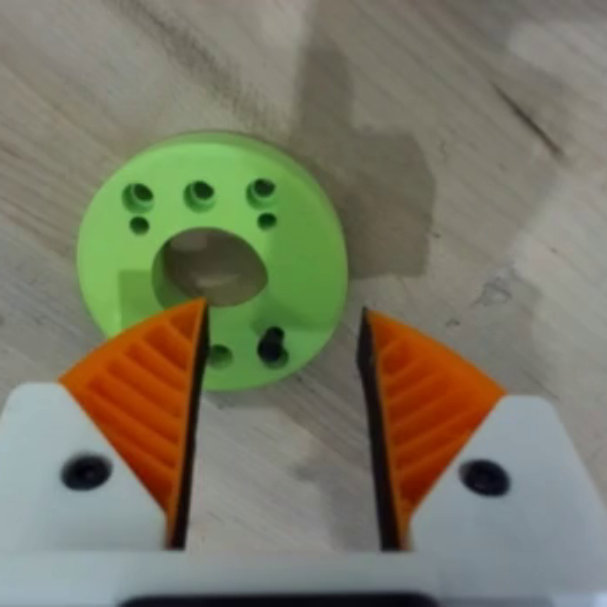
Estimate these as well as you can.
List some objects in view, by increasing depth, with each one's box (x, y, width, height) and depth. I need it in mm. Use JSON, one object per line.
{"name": "black screw", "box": [459, 459, 51, 39], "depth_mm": 94}
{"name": "black screw", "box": [60, 455, 51, 36], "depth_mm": 96}
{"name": "green plastic ring", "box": [76, 132, 272, 258], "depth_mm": 196}
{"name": "black screw", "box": [258, 326, 28, 39], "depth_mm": 218}

